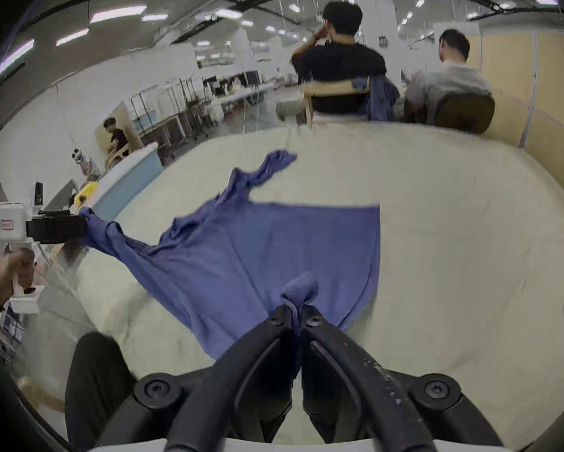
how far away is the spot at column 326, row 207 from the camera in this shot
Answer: 41.9 cm
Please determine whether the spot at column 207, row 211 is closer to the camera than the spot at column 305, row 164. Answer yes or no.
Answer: yes
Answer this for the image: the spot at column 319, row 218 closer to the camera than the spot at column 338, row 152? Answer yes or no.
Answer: yes
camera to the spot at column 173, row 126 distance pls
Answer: 370.9 cm
